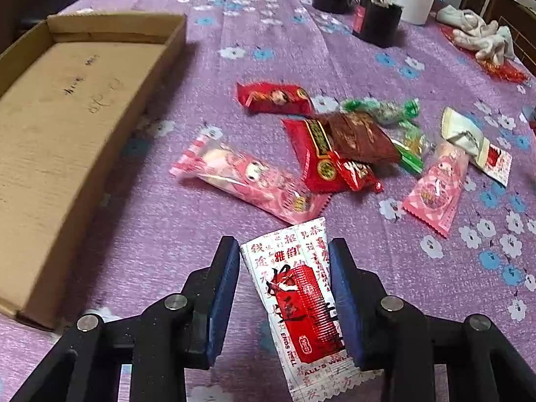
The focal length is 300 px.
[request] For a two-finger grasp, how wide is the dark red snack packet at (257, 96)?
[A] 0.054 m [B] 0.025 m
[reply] B
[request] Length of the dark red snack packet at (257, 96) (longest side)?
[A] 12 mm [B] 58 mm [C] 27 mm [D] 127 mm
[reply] B
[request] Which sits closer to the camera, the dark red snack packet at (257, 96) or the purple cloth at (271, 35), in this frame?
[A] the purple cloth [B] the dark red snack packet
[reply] B
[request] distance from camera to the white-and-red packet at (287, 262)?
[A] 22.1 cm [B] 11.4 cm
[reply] B
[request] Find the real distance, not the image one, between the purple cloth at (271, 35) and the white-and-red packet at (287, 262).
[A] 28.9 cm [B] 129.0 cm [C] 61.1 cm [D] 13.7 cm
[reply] A
